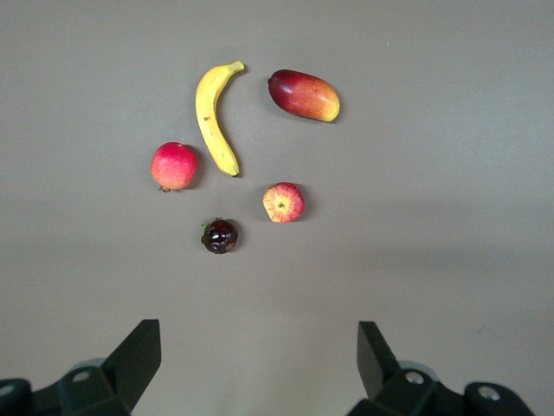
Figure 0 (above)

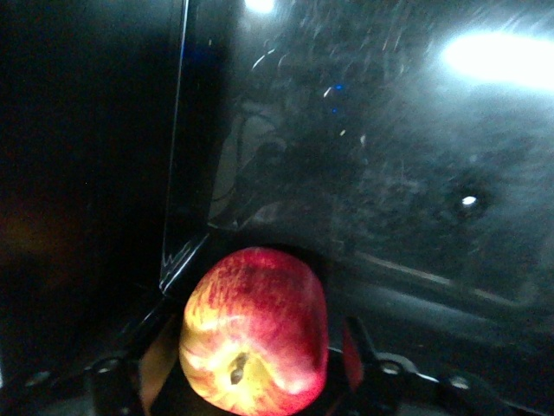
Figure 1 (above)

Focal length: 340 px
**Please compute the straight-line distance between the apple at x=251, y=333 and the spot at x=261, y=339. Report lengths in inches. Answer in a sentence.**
The distance separating the apple at x=251, y=333 and the spot at x=261, y=339 is roughly 0.2 in.

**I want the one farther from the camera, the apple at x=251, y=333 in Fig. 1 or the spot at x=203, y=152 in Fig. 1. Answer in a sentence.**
Of the apple at x=251, y=333 in Fig. 1 and the spot at x=203, y=152 in Fig. 1, the more remote from the camera is the spot at x=203, y=152 in Fig. 1.

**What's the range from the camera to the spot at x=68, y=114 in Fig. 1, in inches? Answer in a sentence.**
The spot at x=68, y=114 in Fig. 1 appears at a camera distance of 4.2 in.

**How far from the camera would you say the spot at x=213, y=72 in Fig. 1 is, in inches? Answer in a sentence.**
The scene depth at the spot at x=213, y=72 in Fig. 1 is 6.2 in.

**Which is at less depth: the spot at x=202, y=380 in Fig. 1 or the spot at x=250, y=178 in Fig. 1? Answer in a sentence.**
From the camera's viewpoint, the closer of the spot at x=202, y=380 in Fig. 1 and the spot at x=250, y=178 in Fig. 1 is the spot at x=202, y=380 in Fig. 1.

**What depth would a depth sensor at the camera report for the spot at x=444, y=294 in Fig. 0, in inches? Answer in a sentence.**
The spot at x=444, y=294 in Fig. 0 sits 23.5 in from the camera.

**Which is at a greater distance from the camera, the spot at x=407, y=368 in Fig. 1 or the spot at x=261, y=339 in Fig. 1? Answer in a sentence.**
Of the spot at x=407, y=368 in Fig. 1 and the spot at x=261, y=339 in Fig. 1, the camera is farther from the spot at x=261, y=339 in Fig. 1.

